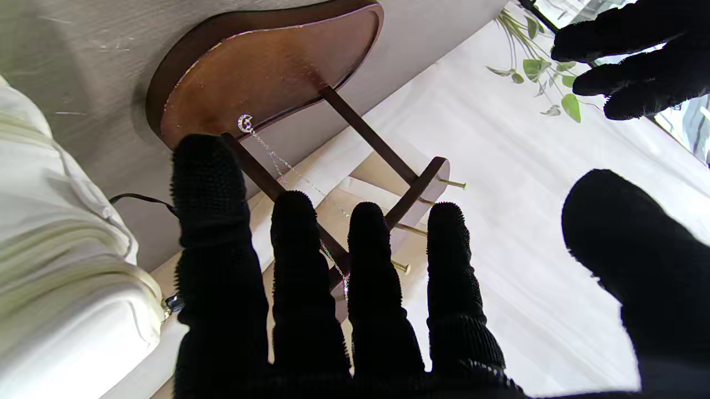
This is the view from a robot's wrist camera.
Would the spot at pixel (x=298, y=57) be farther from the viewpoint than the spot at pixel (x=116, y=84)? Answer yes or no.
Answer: yes
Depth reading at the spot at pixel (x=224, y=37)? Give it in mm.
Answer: 178
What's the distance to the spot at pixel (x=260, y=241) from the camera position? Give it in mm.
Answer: 462
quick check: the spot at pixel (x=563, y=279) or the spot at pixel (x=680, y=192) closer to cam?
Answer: spot at pixel (x=563, y=279)
